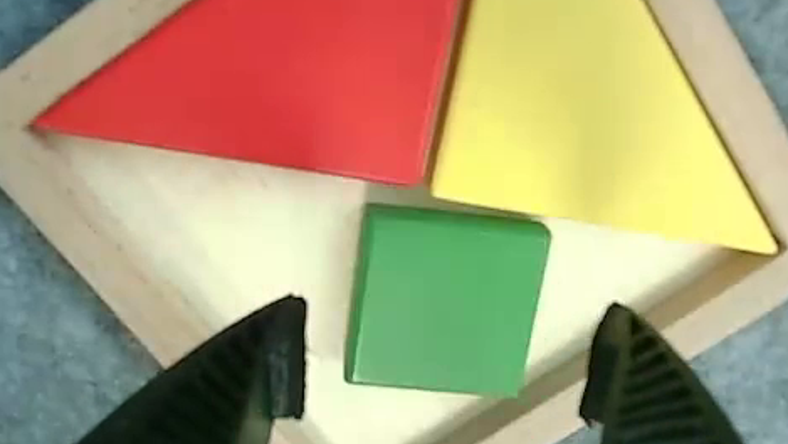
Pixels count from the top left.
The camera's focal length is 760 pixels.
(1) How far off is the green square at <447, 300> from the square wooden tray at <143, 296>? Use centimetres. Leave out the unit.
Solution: 6
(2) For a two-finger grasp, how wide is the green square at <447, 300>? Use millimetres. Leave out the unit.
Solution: 35
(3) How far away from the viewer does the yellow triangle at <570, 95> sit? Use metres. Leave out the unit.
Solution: 0.13
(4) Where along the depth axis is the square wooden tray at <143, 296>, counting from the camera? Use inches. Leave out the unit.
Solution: 6
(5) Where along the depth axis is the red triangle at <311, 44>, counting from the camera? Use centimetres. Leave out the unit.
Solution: 13
